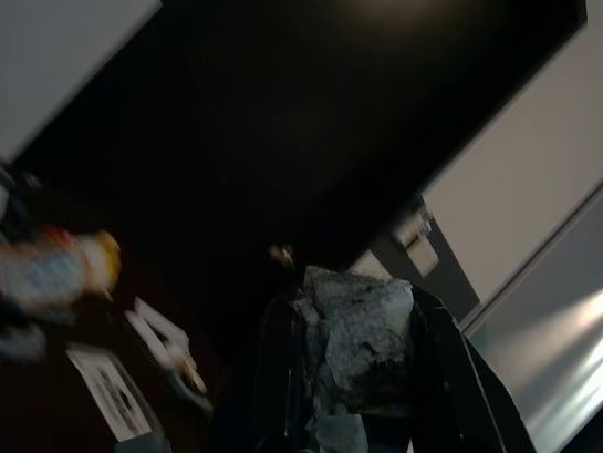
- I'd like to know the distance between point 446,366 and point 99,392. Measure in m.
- About 0.39 m.
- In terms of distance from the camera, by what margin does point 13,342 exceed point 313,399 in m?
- It's 0.26 m farther away.
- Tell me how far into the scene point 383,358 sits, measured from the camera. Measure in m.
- Its depth is about 0.09 m.
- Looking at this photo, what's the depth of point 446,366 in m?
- It's roughly 0.07 m from the lens.
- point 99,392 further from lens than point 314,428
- Yes
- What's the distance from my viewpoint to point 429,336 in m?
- Looks like 0.08 m.
